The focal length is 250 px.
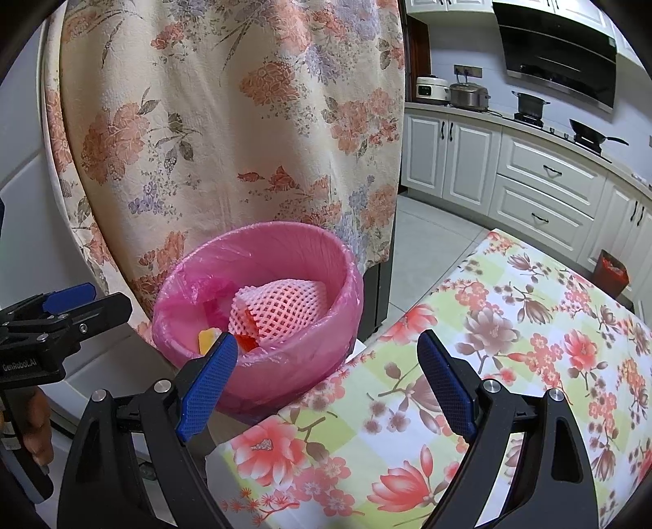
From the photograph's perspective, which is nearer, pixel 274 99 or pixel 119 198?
pixel 119 198

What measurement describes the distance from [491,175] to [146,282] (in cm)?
176.2

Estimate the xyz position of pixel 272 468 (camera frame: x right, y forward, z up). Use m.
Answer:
(-0.051, 0.174, -0.184)

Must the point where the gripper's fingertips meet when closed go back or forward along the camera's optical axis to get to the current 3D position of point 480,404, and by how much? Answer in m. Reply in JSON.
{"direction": "back", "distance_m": 0.065}

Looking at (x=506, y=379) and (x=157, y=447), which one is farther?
(x=506, y=379)

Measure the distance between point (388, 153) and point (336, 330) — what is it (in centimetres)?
46.6

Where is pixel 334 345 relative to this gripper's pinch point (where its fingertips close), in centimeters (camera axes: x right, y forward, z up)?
(0.5, 9.7, -3.4)

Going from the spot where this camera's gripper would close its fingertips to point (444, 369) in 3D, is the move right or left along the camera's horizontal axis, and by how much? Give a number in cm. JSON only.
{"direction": "right", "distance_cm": 4.4}

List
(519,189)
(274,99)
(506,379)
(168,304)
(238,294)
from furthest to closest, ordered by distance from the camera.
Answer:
(519,189), (238,294), (274,99), (168,304), (506,379)

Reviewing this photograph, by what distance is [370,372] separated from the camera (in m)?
0.248

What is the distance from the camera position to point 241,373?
18.5 centimetres

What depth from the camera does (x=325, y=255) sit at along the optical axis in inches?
13.48

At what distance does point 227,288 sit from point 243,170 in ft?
0.610

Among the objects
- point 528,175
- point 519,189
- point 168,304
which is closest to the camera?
point 168,304

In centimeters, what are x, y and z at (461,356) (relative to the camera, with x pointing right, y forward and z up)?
(15.2, 24.4, -10.0)

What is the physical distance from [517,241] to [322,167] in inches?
16.05

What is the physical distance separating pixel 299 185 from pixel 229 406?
326 mm

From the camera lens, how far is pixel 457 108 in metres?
1.216

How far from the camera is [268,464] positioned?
0.176 m

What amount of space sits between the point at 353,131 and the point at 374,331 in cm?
76.9

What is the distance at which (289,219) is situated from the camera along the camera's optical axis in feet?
1.375

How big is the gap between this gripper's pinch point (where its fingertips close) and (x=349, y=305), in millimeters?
99

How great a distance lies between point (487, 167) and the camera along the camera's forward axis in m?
1.285

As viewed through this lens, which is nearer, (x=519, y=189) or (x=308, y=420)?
(x=308, y=420)

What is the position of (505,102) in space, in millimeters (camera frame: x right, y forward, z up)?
(1371, 1238, 1281)

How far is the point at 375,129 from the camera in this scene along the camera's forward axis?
475 millimetres

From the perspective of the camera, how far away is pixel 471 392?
0.067 metres
